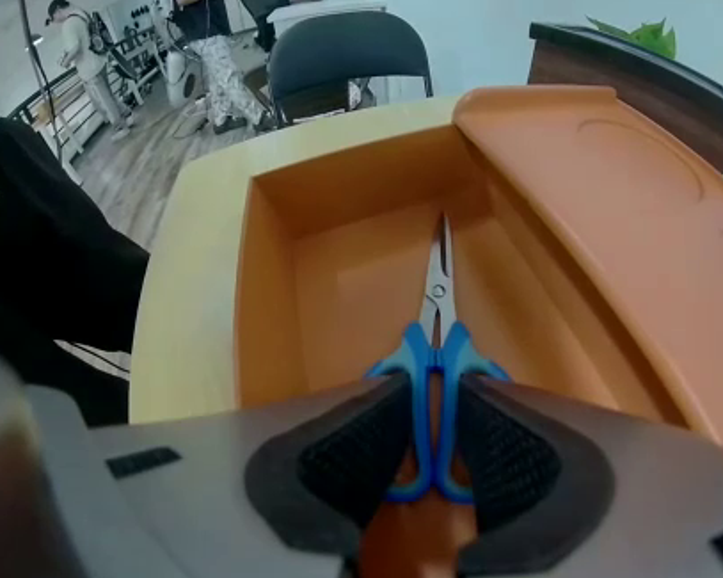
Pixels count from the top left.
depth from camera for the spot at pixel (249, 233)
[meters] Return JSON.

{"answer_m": 0.125}

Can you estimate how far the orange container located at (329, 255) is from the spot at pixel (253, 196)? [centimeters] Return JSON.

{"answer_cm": 5.9}

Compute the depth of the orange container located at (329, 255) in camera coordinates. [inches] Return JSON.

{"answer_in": 6.9}

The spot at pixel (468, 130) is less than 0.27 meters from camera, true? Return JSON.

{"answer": true}

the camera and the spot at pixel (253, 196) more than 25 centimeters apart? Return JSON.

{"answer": false}

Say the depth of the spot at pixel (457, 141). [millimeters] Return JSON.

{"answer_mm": 141}

